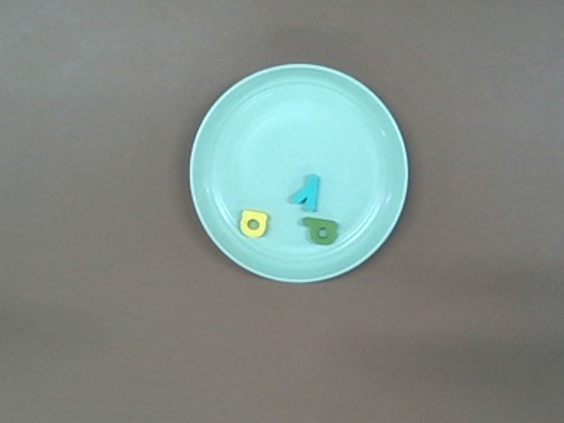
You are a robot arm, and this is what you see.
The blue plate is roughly 198 mm across.
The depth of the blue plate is 540 mm.
